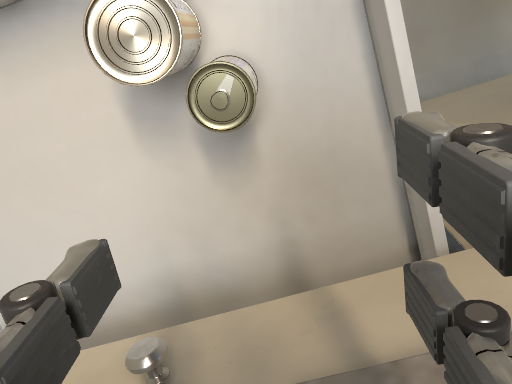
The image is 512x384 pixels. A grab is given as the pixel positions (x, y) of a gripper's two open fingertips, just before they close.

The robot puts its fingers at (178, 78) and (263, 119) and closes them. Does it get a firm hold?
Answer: Yes

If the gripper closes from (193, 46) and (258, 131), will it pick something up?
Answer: Yes

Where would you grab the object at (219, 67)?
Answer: [[186, 65], [261, 119]]

